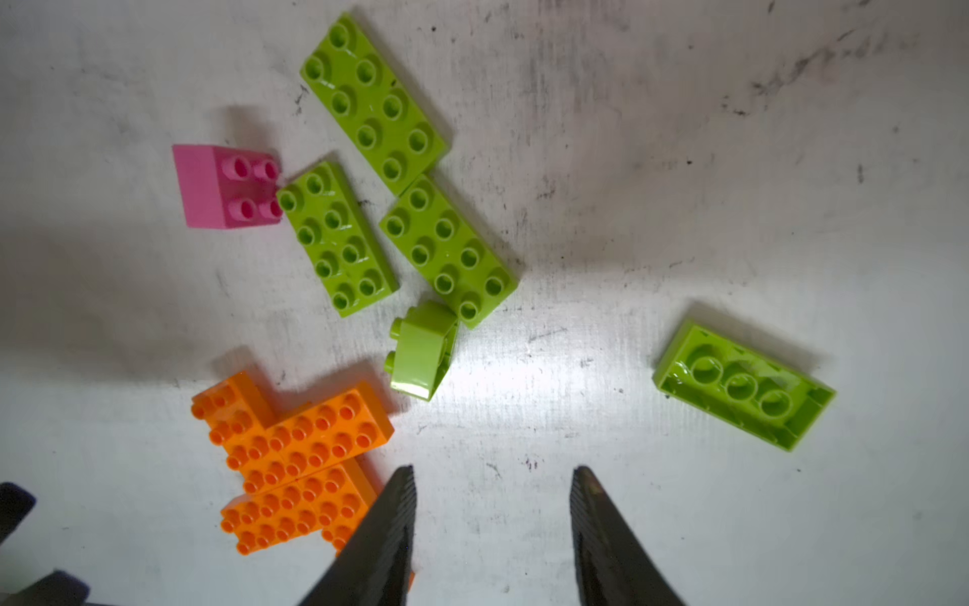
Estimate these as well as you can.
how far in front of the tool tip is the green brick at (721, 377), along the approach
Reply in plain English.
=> Measured along the approach axis, the fingertips are short of the green brick at (721, 377) by 6.1 centimeters.
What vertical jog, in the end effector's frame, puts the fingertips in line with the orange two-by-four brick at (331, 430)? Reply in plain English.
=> The up/down offset of the orange two-by-four brick at (331, 430) from the tool axis, in the end effector's frame, is 5.0 centimeters down.
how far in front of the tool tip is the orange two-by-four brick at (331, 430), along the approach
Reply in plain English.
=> Measured along the approach axis, the fingertips are short of the orange two-by-four brick at (331, 430) by 6.7 centimeters.
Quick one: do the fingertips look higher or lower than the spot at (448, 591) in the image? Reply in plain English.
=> In the image, the fingertips appear higher than the spot at (448, 591).
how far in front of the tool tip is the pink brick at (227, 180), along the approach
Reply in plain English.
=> Measured along the approach axis, the fingertips are short of the pink brick at (227, 180) by 8.7 centimeters.
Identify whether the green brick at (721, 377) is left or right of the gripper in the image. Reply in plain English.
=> From the hand's current position, the green brick at (721, 377) is to the right.
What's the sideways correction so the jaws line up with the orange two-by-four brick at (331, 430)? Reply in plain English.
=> Measured left/right from the fingertips, the orange two-by-four brick at (331, 430) sits 8.6 centimeters left.
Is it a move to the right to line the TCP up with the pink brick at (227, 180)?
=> No.
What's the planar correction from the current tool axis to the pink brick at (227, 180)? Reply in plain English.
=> To line the gripper up with the pink brick at (227, 180) in its own frame, it should move 11.6 centimeters left and 6.5 centimeters up.
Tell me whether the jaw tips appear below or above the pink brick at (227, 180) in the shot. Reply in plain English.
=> The jaw tips appear below the pink brick at (227, 180) in the shot.
